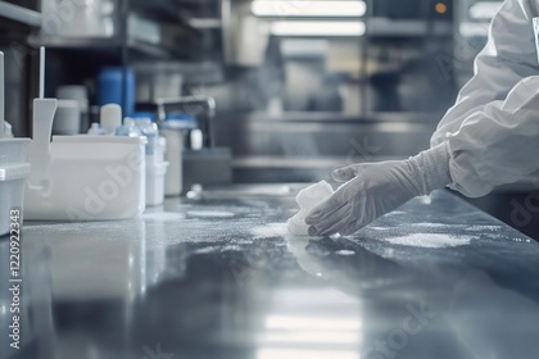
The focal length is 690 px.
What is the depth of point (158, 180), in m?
1.745
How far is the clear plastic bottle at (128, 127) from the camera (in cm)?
160.0
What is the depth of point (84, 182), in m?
1.381
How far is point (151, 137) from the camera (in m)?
1.687
